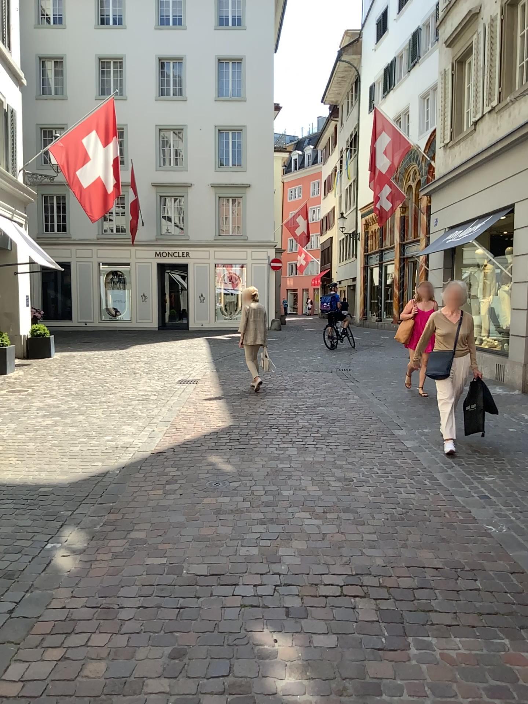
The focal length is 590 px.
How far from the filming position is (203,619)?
274 centimetres

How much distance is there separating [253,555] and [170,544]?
526 millimetres

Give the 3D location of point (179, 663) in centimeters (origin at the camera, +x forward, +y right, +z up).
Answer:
(243, -36, -130)

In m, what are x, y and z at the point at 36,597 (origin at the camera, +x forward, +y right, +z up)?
(2.98, -1.17, -1.26)

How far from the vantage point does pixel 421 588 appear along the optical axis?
305 cm

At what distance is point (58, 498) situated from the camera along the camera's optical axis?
4367mm

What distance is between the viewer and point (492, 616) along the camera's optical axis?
9.23 ft

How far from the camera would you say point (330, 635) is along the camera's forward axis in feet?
8.57

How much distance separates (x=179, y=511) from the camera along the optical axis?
4.05 meters

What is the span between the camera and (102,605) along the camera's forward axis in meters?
2.88

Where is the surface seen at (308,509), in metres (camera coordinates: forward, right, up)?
(4.09, 0.30, -1.11)

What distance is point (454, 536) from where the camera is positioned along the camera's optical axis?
373cm

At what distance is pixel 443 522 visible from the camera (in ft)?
12.9

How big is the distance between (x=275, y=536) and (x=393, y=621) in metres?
1.06
